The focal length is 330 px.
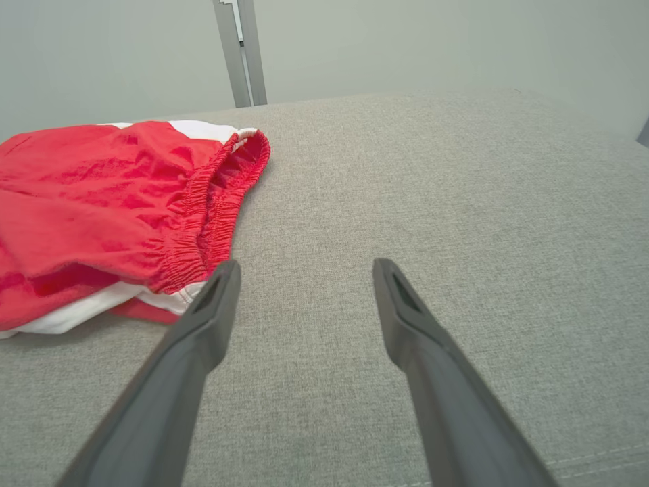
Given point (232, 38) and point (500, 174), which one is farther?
point (232, 38)

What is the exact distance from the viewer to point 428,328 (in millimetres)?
81

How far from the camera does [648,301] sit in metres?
0.212

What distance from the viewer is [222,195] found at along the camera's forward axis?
10.10 inches

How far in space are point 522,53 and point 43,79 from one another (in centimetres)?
105.8

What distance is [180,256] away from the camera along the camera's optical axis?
0.175 m

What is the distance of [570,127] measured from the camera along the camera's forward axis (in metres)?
0.376

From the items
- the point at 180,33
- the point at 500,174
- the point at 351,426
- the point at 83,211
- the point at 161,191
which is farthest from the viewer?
the point at 180,33

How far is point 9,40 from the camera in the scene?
0.598 meters

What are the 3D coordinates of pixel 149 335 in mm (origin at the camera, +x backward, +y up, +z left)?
(-192, -56, 106)

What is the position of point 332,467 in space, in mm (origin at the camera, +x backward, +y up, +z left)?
(-160, -108, -4)

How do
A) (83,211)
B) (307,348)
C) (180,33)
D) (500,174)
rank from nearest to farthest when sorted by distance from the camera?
(307,348)
(83,211)
(500,174)
(180,33)

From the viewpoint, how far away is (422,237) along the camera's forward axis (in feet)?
0.804

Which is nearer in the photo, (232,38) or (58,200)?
(58,200)

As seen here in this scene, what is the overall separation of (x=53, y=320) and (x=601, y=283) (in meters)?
0.334

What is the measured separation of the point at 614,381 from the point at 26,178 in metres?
0.451

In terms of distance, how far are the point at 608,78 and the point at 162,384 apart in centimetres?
110.0

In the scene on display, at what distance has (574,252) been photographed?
0.236m

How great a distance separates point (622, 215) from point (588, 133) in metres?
0.148

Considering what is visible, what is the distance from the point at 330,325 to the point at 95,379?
138mm

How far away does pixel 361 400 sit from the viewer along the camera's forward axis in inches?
6.90

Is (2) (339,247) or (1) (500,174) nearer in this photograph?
(2) (339,247)

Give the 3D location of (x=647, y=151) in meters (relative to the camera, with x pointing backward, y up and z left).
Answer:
(-0.338, 0.089, -0.313)
